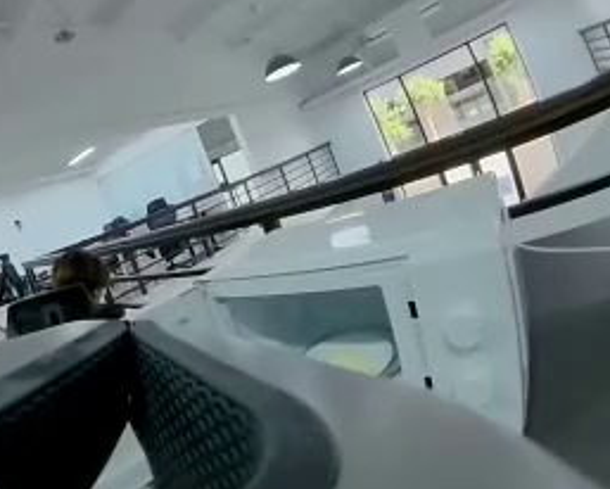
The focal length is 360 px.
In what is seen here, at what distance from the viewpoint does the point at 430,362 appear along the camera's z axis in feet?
1.54

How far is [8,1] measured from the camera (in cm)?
220.1

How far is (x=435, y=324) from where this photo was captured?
1.456 feet

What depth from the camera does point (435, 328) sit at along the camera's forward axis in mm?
446

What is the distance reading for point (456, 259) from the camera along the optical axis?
0.41m

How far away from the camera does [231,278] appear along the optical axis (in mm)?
588

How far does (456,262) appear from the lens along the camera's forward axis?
1.329ft

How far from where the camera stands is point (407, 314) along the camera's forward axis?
18.41 inches

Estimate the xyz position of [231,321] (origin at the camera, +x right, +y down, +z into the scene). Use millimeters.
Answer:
(-124, 140, 658)

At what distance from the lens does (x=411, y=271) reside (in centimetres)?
43.6
